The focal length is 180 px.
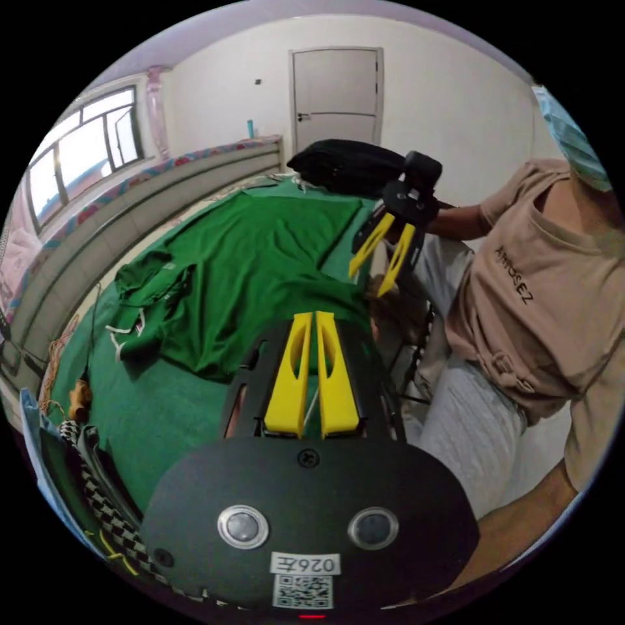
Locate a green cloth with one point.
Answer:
(157, 403)

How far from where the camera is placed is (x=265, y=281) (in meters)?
0.42

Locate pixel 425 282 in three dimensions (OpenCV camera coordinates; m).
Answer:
(0.355, -0.119, 0.526)

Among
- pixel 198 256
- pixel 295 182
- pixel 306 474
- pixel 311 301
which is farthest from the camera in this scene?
pixel 295 182

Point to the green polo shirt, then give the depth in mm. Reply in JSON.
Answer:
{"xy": [260, 273], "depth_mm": 440}

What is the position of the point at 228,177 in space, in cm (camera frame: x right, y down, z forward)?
(-102.5, -165.7, 161.9)

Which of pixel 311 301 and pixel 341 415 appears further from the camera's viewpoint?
pixel 311 301

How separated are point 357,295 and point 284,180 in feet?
3.95

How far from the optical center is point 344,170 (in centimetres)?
76.3

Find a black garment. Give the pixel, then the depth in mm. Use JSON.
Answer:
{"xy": [345, 165], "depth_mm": 752}

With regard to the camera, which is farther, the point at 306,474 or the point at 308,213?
the point at 308,213

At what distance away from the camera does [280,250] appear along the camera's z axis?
1.660 ft

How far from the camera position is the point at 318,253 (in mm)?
488

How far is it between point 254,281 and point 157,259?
1.537 feet

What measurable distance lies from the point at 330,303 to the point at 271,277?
0.544 ft

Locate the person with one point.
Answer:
(540, 286)

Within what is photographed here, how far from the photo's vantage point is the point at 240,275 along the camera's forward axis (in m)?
0.44

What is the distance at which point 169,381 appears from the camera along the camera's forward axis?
0.27 m

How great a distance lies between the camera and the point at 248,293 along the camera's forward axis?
39.3 cm

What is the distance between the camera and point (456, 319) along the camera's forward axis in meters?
0.42

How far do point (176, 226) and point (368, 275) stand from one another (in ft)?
3.07
